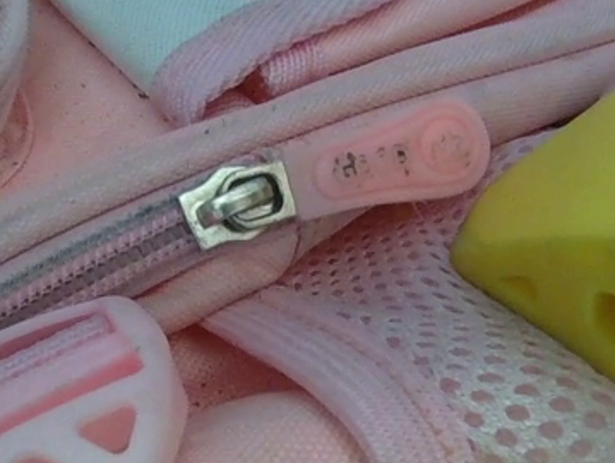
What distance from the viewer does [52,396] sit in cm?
6.7

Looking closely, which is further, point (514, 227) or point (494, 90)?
point (494, 90)

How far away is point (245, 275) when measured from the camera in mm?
93

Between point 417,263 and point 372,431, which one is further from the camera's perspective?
point 417,263

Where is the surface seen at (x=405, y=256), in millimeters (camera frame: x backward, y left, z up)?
(-95, -14, -4)

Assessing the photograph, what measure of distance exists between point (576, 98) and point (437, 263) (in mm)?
42

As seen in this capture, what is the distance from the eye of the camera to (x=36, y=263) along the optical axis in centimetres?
8.4

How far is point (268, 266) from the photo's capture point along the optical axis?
0.094 m

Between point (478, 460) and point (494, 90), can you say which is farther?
point (494, 90)

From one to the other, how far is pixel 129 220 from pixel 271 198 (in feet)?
0.062

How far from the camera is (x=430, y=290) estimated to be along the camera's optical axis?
0.085m

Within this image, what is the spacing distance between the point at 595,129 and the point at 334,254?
0.040 meters

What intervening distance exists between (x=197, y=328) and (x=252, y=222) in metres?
0.019

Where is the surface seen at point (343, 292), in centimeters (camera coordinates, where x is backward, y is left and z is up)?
(-9.3, -0.5, -0.8)

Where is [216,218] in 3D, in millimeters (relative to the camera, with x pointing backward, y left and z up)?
(-86, 12, 2)

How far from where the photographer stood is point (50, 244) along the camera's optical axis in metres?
0.085

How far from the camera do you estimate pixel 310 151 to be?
9.3 cm

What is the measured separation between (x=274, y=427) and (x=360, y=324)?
1.7 cm

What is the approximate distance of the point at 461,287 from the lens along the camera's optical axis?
0.084 m

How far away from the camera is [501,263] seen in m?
0.076

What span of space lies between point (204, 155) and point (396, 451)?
0.047 meters
